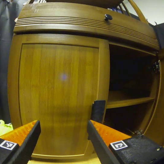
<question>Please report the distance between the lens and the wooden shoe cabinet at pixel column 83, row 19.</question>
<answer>22.8 cm</answer>
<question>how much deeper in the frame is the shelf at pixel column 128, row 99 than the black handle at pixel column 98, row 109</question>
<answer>11.8 cm</answer>
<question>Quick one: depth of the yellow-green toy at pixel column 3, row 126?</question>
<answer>27.8 cm</answer>
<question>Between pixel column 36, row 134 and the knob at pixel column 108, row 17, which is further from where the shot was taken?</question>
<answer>The knob at pixel column 108, row 17</answer>
